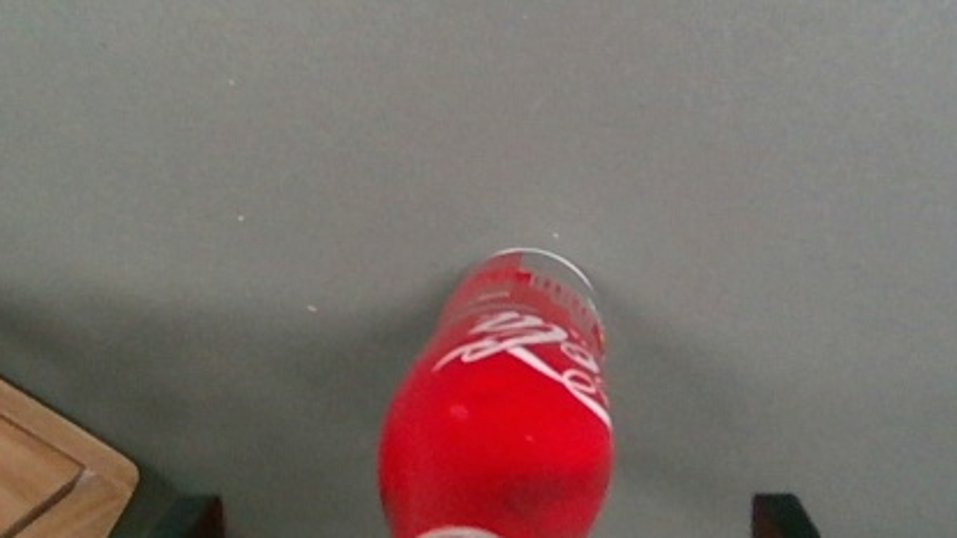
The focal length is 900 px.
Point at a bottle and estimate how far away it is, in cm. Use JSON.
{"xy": [494, 441], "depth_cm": 17.5}
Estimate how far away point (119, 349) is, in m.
0.31
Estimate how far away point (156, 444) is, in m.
0.32
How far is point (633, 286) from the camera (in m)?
0.30
